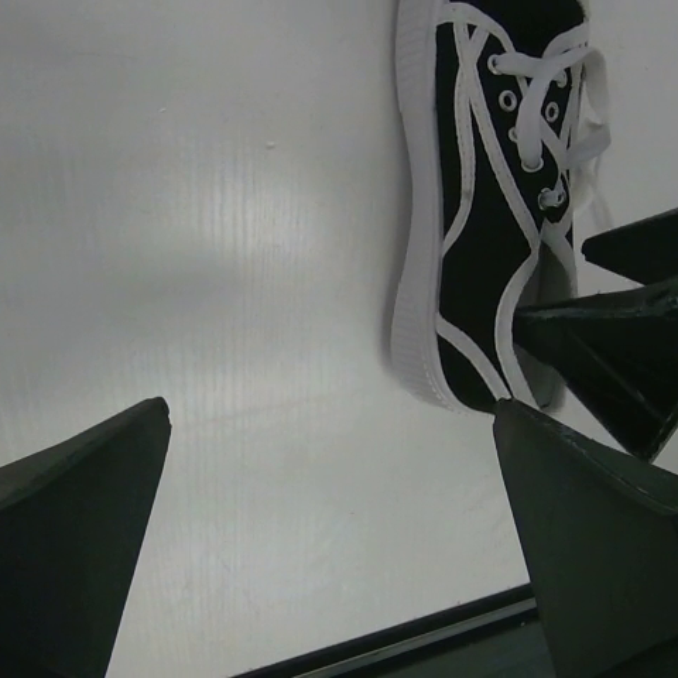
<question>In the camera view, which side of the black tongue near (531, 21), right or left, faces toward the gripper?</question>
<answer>Left.</answer>
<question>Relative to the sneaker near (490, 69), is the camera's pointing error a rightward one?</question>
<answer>No.</answer>
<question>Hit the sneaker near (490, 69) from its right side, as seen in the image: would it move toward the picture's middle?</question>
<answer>Yes.</answer>
